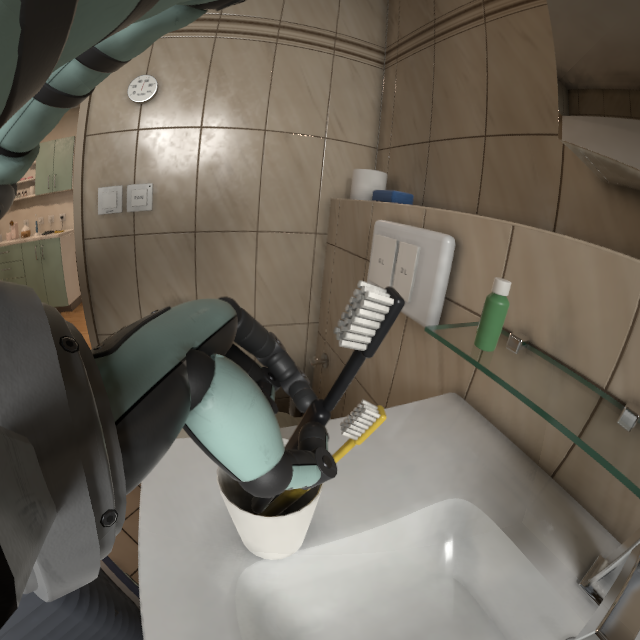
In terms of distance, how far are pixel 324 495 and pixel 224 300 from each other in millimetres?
257

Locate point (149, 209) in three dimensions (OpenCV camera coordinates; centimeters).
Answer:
(-51.4, -33.3, 75.9)

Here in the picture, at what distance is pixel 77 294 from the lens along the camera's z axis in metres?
2.585

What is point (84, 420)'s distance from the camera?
0.111 ft

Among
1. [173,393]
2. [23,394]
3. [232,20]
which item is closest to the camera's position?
[23,394]

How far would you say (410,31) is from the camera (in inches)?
24.69

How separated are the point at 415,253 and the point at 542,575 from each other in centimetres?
52.8

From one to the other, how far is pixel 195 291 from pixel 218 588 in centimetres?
87.8

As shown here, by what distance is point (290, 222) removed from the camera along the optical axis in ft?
3.093

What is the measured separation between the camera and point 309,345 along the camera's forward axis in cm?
115.3

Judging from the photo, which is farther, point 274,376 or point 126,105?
point 126,105

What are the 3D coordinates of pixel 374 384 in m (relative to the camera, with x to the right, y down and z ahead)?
(0.141, 0.167, 0.755)

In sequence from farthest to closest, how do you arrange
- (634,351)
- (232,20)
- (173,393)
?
(232,20) > (634,351) > (173,393)

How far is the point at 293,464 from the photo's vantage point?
3.62 inches

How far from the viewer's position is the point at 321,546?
228mm

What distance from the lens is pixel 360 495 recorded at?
283 mm

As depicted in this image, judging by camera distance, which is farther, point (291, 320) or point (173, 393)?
point (291, 320)

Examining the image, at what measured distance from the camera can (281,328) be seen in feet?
3.553

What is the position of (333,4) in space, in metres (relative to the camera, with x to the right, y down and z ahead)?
(0.048, -1.125, 0.637)

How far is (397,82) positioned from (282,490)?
3.665 feet

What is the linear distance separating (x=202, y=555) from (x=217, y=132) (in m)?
0.975

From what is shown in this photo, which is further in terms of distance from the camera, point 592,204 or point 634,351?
point 592,204

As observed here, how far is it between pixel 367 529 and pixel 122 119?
3.606 feet
